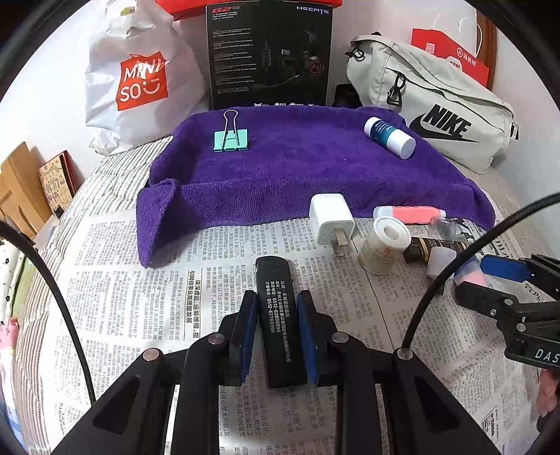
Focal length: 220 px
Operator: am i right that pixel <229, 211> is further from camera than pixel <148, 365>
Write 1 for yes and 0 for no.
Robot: 1
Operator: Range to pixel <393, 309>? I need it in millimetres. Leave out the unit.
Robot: 120
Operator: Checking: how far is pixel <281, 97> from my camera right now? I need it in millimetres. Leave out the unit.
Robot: 322
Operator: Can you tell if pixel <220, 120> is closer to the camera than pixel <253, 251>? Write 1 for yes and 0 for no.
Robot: 0
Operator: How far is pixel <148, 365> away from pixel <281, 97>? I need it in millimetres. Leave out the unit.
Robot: 408
